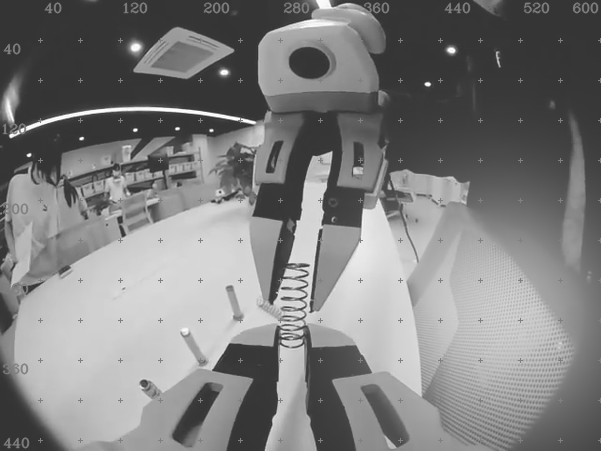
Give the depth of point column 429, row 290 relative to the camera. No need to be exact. About 10 inches.
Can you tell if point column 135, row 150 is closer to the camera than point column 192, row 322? No.
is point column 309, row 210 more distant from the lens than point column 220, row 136 No.
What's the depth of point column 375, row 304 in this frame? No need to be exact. About 11 inches.
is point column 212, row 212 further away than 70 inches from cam No.
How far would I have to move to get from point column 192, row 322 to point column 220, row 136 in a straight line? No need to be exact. About 286 inches.
